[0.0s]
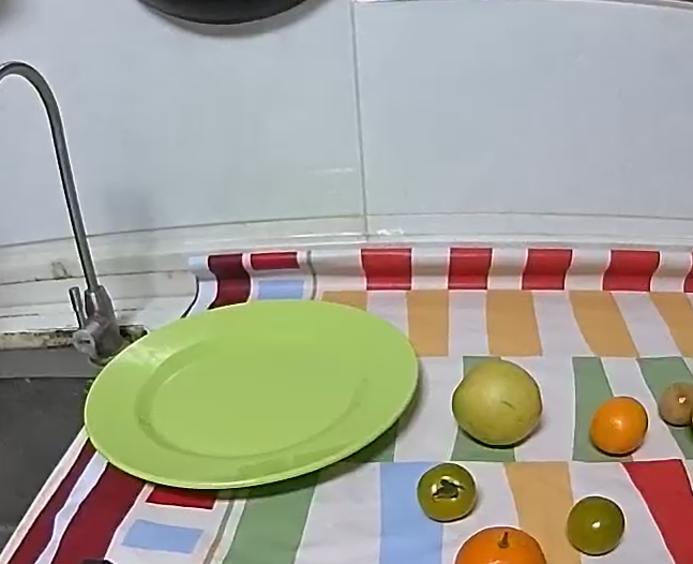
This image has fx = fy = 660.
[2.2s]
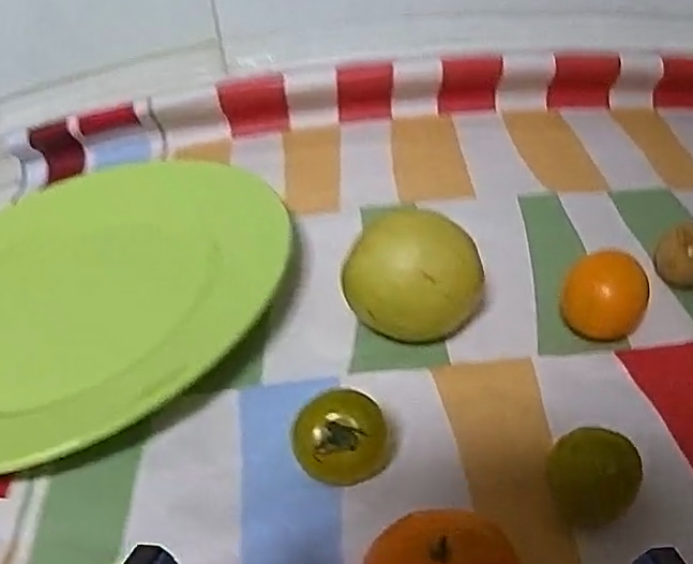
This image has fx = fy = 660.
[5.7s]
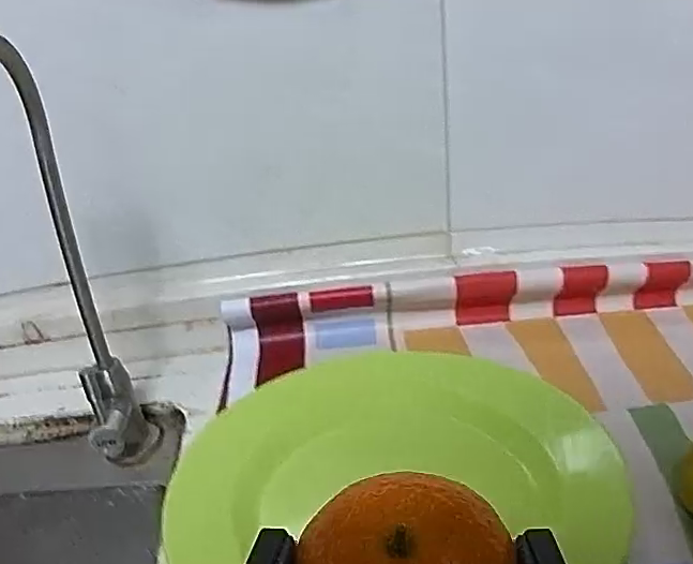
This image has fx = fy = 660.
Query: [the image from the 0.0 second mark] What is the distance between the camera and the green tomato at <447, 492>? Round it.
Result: approximately 31 cm
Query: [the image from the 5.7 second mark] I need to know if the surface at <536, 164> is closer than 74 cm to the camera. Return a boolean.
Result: true
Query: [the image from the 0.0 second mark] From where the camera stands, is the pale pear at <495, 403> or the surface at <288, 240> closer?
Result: the pale pear at <495, 403>
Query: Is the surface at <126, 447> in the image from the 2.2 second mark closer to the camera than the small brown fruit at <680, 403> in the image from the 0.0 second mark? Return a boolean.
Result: true
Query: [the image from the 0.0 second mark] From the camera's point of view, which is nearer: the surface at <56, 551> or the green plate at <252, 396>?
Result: the surface at <56, 551>
